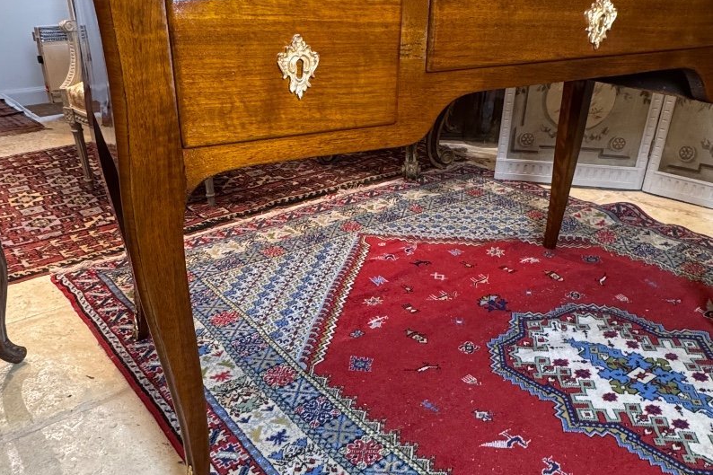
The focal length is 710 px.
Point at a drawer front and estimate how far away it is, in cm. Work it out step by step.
Location: (253, 68)
Edges: (175, 72), (397, 50)
Apparent span = √((397 − 175)² + (72 − 50)²) = 223 px
Real span ≈ 31.3 cm
Depth = focal length × real span / apparent span = 710 × 31.3 / 223 = 99.7 cm
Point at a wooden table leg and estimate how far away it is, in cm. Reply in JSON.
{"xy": [153, 197], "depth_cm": 97.6}
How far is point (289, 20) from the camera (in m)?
0.980
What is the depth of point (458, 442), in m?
1.375
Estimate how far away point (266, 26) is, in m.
0.968
